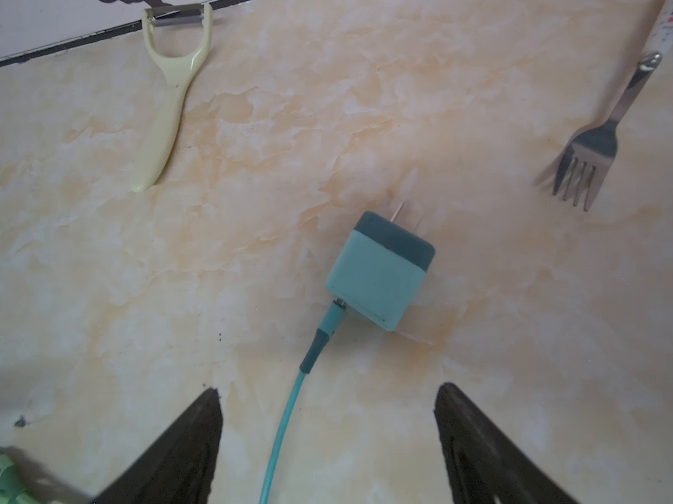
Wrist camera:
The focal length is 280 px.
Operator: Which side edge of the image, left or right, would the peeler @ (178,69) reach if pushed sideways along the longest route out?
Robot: Right
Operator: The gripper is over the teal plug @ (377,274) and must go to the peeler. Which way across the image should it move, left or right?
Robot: Left
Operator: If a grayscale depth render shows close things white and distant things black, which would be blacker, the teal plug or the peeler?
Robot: The peeler
